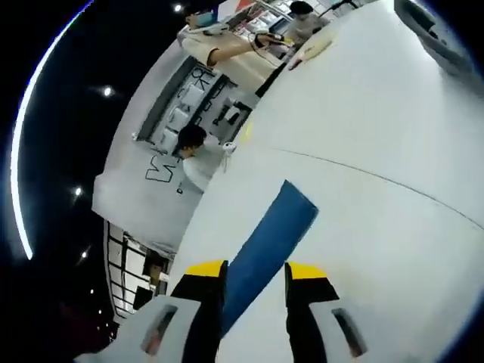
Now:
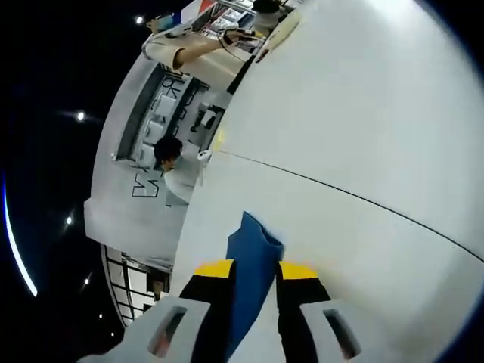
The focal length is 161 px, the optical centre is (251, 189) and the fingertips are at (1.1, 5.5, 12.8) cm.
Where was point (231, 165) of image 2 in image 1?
[256, 157]
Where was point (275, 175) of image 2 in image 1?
[302, 162]
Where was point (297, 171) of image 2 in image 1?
[325, 157]
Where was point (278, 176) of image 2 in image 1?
[305, 163]
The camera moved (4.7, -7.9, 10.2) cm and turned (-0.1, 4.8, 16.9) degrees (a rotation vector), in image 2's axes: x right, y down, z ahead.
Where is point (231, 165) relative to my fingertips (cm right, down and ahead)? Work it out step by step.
Match in image 1: (256, 157)
Lens distortion: too large to triangulate
Depth ≈ 35.2 cm
Right of the camera = (x - centre x) · depth / focal length = (231 - 251) · 35.2 / 161 = -4.4 cm
Down from the camera = (y - centre y) · depth / focal length = (165 - 189) · 35.2 / 161 = -5.2 cm
From the fingertips = (right, down, depth) - fingertips = (-4.4, -5.2, 35.2) - (1.1, 5.5, 12.8) = (-5.5, -10.7, 22.4) cm
Would the fingertips close on that exact spot? no
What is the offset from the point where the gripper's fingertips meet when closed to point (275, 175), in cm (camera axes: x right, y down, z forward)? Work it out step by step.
Match in image 1: (302, 162)
Lens distortion: too large to triangulate
Depth ≈ 18.3 cm
Right of the camera = (x - centre x) · depth / focal length = (275 - 251) · 18.3 / 161 = 2.7 cm
Down from the camera = (y - centre y) · depth / focal length = (175 - 189) · 18.3 / 161 = -1.6 cm
From the fingertips = (right, down, depth) - fingertips = (2.7, -1.6, 18.3) - (1.1, 5.5, 12.8) = (1.6, -7.1, 5.5) cm
Would the fingertips close on that exact spot? no
